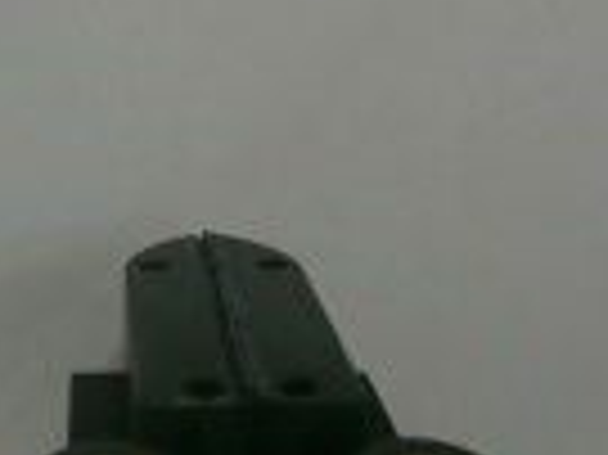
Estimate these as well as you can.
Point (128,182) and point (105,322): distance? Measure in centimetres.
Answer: 2.0 cm
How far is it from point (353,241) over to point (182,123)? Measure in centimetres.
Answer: 2.6 cm
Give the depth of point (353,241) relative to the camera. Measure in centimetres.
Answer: 12.4 cm
